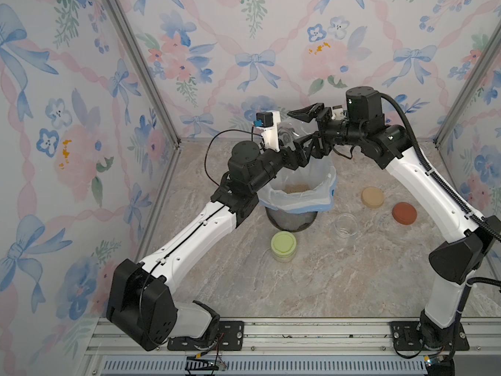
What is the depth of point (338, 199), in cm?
104.4
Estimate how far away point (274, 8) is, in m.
0.854
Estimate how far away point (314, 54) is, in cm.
96.8
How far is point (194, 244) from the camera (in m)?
0.480
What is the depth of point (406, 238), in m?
0.945
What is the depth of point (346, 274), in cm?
86.9
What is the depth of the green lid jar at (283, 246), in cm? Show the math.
True size ≈ 10.1 cm
Edges: (283, 230), (283, 263)
Apparent size = 263 - 230 = 33 px
Focal length ≈ 280 px
Depth = focal length * true size / apparent size = 280 * 10.1 / 33 = 85.7 cm
